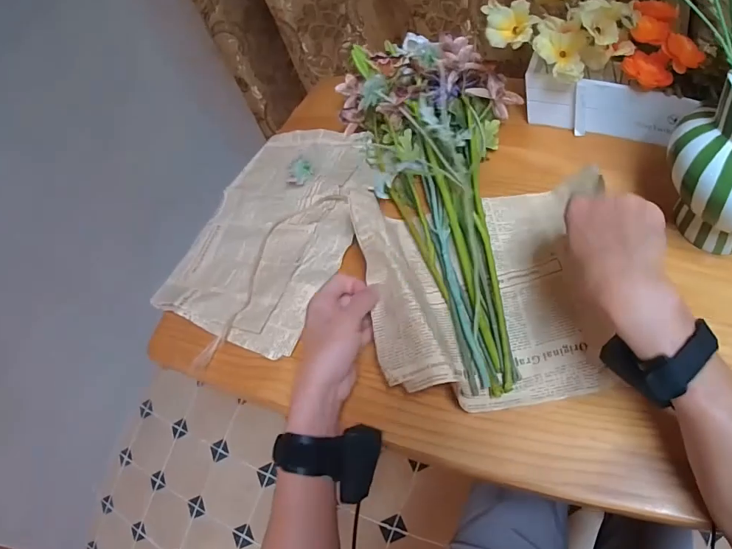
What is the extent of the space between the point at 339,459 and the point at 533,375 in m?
0.196

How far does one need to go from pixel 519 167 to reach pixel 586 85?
159 millimetres

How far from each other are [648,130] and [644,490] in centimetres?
45.7

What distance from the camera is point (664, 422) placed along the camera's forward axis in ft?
1.093

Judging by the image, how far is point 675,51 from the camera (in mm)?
392

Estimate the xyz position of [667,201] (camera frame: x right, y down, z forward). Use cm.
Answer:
(36.6, -10.1, 46.7)

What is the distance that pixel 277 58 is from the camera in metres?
1.269

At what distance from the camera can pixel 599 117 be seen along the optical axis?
524 millimetres

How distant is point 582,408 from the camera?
0.371m

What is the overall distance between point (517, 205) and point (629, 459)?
0.314 metres

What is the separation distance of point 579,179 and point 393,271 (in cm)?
25.9

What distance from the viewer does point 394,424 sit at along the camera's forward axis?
1.376 ft

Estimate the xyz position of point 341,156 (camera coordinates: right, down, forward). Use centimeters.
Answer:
(-3.7, -17.3, 65.1)

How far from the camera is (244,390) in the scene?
0.508 meters

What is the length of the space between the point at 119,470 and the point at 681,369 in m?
1.788

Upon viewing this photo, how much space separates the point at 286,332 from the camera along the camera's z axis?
0.506 meters

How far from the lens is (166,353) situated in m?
0.542

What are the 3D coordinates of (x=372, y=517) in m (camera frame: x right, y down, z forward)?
(0.007, 0.626, 1.058)
